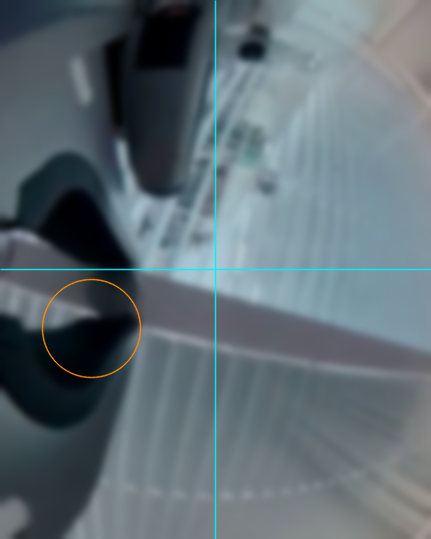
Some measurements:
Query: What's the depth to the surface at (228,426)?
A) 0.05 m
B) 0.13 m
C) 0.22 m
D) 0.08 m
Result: B)
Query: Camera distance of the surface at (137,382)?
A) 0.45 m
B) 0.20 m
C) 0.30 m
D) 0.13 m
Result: D)
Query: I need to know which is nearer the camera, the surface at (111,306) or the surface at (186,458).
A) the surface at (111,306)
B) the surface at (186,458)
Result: A)
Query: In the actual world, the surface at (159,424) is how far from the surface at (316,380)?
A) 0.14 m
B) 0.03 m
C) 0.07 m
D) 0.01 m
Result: A)
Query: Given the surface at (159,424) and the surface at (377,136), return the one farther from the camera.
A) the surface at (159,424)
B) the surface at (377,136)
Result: B)
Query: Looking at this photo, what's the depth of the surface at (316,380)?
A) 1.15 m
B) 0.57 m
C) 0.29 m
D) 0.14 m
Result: D)
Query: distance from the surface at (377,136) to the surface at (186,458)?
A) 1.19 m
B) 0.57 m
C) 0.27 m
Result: B)
